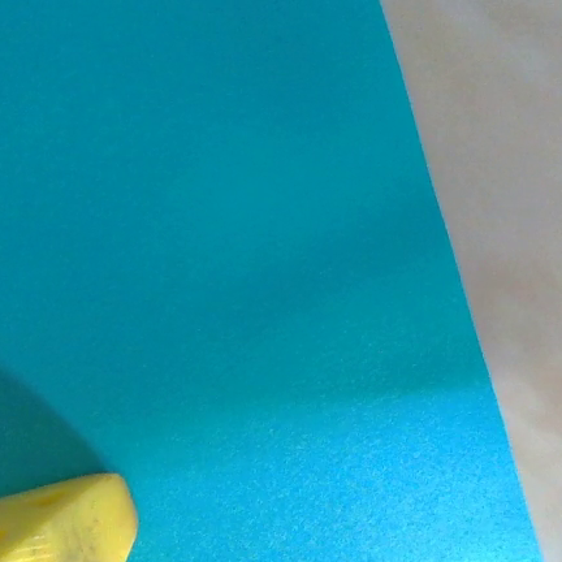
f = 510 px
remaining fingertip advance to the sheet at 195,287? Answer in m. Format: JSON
{"result_m": 0.011}
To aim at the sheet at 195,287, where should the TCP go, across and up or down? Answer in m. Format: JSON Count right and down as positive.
{"right_m": -0.026, "down_m": -0.038}
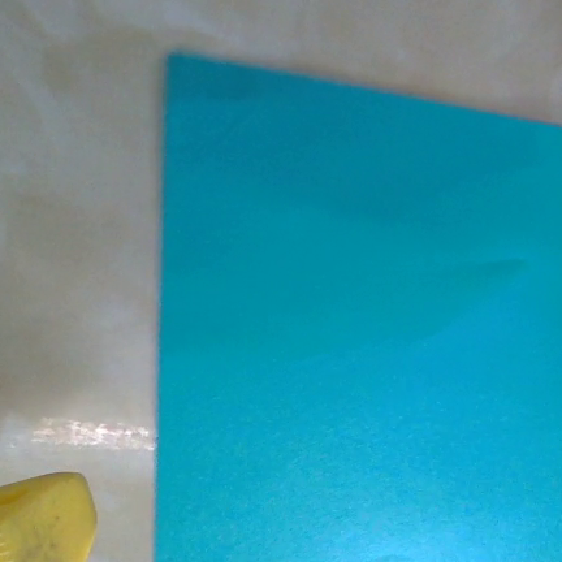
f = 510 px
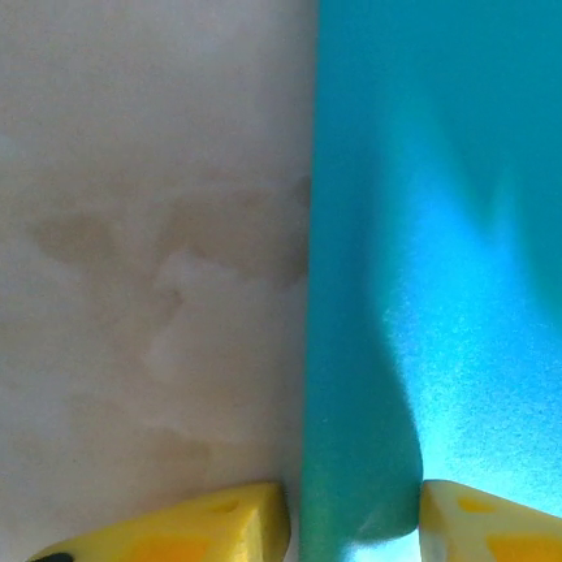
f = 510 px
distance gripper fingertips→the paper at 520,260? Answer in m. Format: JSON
{"result_m": 0.053}
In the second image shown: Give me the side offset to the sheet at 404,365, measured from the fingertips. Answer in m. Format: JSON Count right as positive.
{"right_m": 0.017}
